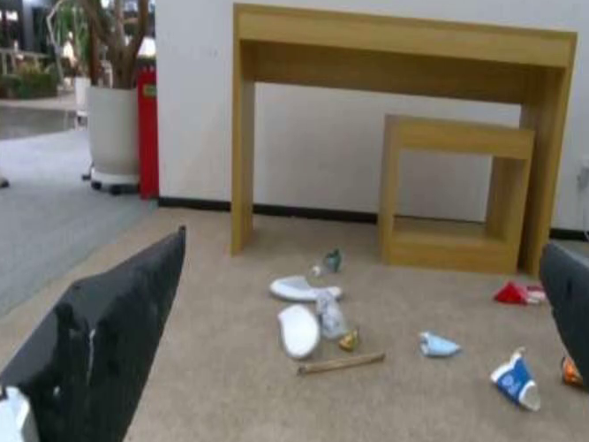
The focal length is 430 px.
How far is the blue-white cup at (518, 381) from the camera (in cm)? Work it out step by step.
True size ~ 8.5 cm
Edges: (498, 388), (533, 377)
Apparent size = sqrt((533 - 498)**2 + (388 - 377)**2) = 37 px
Distance = focal length * true size / apparent size = 430 * 8.5 / 37 = 98.8 cm
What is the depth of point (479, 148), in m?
1.739
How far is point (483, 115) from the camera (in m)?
2.330
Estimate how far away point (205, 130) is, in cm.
230.6
